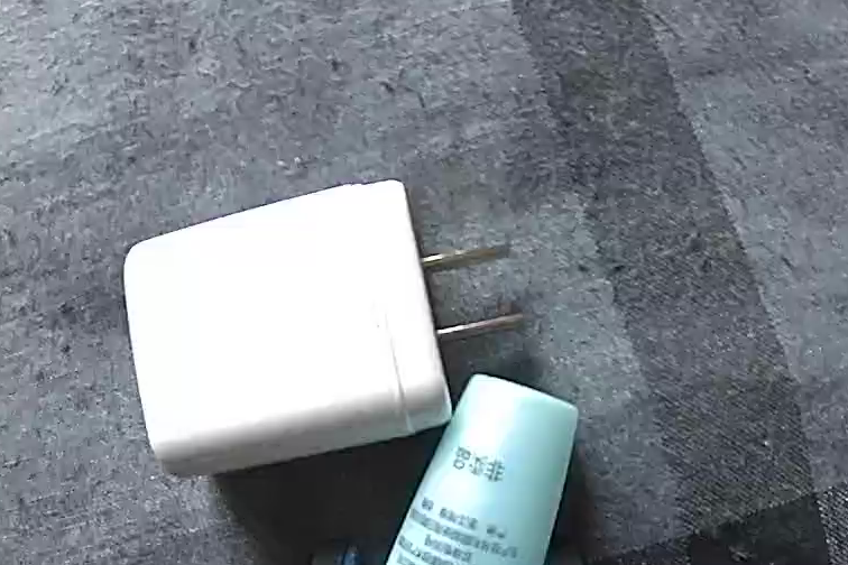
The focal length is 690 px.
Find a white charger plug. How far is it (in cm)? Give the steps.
Location: (282, 329)
Edges: (297, 197), (348, 445)
Span in the image = √((348 − 297)² + (445 − 197)²) = 253 px
Actual span ≈ 4.0 cm
Distance = focal length × actual span ÷ span in the image = 690 × 4.0 ÷ 253 = 10.9 cm
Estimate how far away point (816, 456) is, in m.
0.119
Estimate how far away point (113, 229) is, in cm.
12.4
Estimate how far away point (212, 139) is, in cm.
12.5
